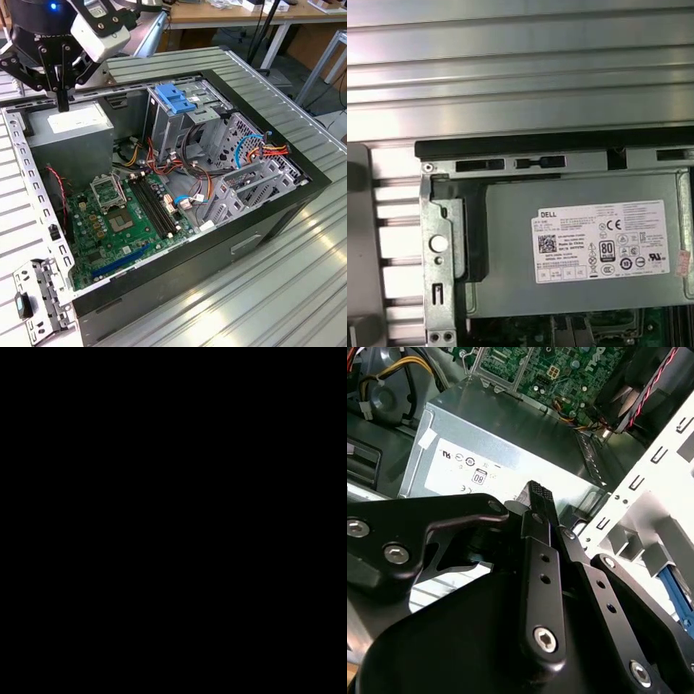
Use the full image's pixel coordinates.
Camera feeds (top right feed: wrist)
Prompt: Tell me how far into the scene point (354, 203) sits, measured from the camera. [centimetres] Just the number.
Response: 37.3

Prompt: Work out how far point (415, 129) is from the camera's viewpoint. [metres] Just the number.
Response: 0.382

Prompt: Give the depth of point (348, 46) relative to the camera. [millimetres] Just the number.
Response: 391

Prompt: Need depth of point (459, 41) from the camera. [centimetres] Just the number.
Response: 38.7

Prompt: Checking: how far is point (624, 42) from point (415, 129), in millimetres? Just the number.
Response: 229

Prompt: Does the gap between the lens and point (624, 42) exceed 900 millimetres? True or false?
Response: false

